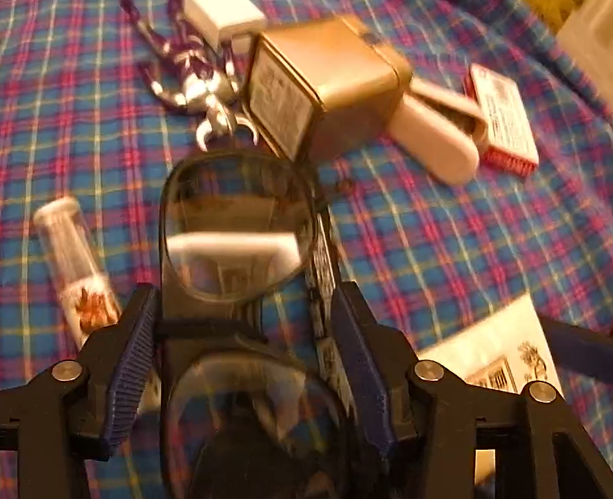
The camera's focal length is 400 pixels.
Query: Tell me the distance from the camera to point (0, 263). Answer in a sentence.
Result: I'd estimate 117 mm.
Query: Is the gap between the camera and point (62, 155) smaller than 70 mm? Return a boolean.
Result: False
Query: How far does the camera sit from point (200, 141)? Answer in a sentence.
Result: I'd estimate 160 mm.
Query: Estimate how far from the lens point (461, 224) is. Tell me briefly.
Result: Estimated at 177 mm.
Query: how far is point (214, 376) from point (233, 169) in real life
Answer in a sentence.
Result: It comes to 70 mm.
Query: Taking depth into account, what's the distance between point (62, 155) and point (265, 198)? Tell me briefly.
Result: Close to 89 mm.
